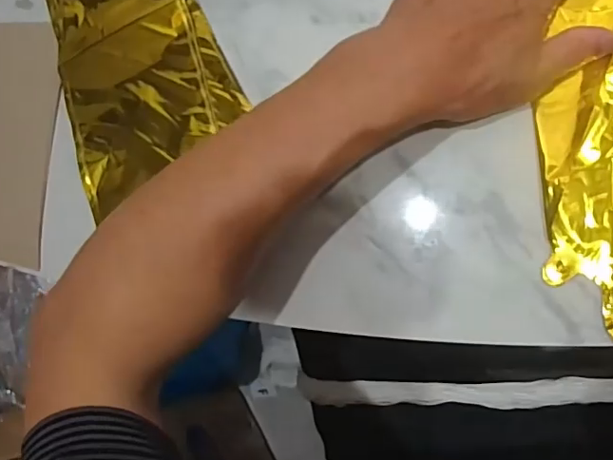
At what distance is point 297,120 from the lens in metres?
0.283

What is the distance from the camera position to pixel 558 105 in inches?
12.21

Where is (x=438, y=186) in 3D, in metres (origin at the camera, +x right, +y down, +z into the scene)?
(0.077, -0.026, 0.334)

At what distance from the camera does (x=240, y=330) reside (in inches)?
37.26

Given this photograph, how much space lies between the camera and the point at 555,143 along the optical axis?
30.7cm

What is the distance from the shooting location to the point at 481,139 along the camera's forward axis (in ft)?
1.070

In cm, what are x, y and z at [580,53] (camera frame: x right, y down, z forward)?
(15.2, -9.9, 29.1)

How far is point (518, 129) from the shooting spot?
31.8cm

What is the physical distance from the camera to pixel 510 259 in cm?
31.6

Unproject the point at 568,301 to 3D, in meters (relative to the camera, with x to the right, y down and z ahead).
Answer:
(0.144, 0.044, 0.305)

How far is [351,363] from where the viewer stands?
1.647ft

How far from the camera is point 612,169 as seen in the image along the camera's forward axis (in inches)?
11.64
